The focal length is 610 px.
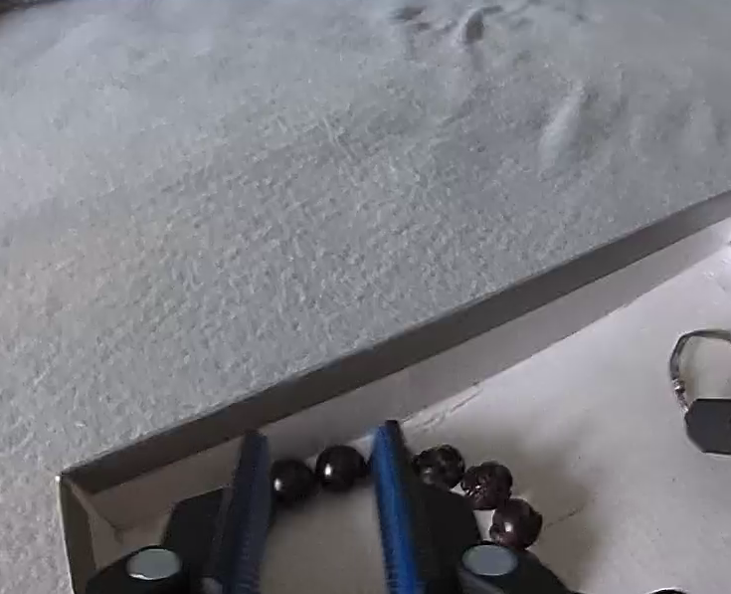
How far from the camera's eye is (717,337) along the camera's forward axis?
213 mm

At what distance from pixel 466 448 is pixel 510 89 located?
280 mm

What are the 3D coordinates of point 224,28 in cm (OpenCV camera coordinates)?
(-12.2, -23.8, 49.6)

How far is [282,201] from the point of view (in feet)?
0.954

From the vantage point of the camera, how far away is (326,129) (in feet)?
1.116

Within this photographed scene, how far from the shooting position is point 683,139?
349mm

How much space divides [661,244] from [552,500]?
0.358ft

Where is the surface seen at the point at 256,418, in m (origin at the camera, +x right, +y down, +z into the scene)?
(-0.029, 0.032, 0.160)

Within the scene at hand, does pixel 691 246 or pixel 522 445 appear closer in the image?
pixel 522 445

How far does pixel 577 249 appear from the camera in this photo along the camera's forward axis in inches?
10.45

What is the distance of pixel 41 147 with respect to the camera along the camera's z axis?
0.338 m

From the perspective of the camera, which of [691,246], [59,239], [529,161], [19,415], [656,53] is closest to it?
[19,415]

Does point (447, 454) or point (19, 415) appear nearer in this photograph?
point (447, 454)

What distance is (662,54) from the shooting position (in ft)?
1.523

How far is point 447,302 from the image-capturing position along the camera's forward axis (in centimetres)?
24.0

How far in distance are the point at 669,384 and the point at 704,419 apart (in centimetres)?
3.2

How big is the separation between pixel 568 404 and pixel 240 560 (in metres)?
0.143
